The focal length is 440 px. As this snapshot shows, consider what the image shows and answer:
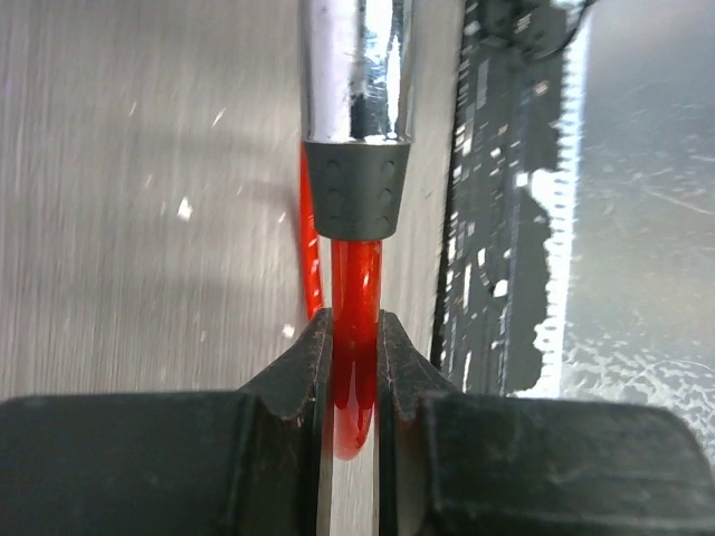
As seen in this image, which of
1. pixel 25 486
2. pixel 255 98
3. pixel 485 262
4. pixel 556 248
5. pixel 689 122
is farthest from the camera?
pixel 689 122

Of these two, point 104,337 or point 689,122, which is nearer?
point 104,337

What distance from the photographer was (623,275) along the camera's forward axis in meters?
0.42

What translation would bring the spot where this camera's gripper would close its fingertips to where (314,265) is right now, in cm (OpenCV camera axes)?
(-2.8, -2.0, 16.0)

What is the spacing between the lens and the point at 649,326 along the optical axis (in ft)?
1.44

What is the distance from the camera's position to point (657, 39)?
43.4 cm

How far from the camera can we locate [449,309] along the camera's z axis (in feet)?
1.17

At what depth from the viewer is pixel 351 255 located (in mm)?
102

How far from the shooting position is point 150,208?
0.27 meters

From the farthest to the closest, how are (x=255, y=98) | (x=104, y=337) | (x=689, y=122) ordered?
(x=689, y=122)
(x=255, y=98)
(x=104, y=337)

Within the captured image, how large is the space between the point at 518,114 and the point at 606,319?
211 mm

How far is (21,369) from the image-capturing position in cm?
25.1

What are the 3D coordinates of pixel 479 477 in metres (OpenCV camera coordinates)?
(0.009, 0.015, 0.031)

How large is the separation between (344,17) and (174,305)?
0.790 ft

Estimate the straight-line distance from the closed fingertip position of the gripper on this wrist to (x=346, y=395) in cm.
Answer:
3.7

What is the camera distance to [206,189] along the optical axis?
28.5 centimetres

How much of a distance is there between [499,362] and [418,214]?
14.7cm

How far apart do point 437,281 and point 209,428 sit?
0.33 metres

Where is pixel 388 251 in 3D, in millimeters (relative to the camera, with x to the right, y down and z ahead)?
(23, -14, 335)

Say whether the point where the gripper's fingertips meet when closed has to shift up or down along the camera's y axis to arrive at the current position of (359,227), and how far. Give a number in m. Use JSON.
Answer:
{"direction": "up", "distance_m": 0.026}

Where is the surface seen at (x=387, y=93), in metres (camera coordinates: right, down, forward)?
(0.006, -0.034, 0.085)

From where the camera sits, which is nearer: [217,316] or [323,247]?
[217,316]

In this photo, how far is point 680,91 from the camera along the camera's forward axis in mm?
447

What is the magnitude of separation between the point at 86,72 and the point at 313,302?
0.651 feet

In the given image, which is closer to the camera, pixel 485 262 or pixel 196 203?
pixel 196 203

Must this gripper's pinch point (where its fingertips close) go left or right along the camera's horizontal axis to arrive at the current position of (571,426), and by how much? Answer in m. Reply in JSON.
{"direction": "right", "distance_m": 0.019}

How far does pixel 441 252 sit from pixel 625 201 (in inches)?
8.33
